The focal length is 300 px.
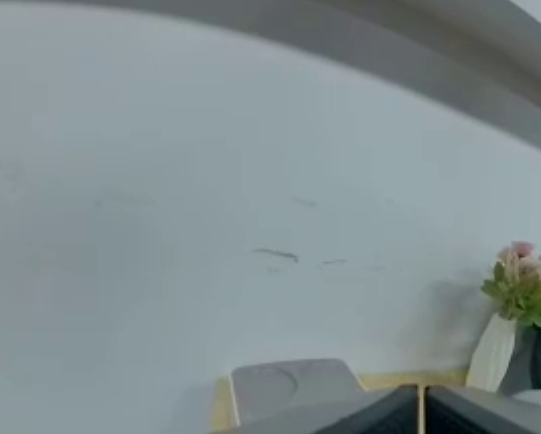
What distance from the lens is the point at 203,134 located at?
58.2cm

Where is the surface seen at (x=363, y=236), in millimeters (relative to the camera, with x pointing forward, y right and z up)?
(600, 181, -38)

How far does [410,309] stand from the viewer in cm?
62.3

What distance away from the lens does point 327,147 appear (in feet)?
1.899

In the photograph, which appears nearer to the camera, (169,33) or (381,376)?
(169,33)

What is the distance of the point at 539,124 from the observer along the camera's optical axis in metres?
0.550

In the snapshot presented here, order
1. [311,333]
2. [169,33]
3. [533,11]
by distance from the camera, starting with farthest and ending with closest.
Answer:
1. [311,333]
2. [169,33]
3. [533,11]

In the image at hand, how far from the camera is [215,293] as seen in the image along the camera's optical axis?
24.35 inches

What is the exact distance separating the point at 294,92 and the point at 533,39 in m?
0.494

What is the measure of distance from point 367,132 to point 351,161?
0.065m

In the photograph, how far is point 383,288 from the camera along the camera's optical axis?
0.615 meters

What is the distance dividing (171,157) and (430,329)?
0.659 meters

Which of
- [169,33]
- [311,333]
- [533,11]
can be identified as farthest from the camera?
[311,333]

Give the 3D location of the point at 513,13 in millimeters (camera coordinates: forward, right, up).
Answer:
(378, 385, 395)

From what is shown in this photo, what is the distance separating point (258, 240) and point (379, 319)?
1.020ft

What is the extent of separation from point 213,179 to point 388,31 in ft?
1.439

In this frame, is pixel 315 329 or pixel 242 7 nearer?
pixel 242 7

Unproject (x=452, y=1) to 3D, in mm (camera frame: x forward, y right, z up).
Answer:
(442, 290, 422)

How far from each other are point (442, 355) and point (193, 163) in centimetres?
71.1

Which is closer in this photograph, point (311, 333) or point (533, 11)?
point (533, 11)

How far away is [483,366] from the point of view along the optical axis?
0.487 meters

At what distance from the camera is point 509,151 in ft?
1.853

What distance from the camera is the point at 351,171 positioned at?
58.4 centimetres
